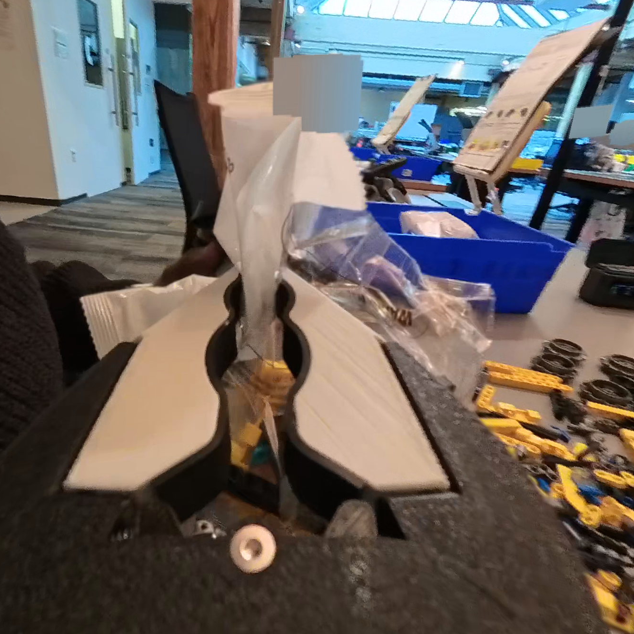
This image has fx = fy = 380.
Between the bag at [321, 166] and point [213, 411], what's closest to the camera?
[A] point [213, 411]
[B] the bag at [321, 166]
A
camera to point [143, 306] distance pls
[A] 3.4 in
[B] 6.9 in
B
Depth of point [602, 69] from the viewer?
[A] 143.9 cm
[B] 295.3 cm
A
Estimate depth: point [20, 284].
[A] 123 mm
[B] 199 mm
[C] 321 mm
B
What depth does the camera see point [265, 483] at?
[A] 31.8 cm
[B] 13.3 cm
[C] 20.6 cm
C
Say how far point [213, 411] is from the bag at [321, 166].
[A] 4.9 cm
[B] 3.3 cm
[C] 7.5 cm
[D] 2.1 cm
C
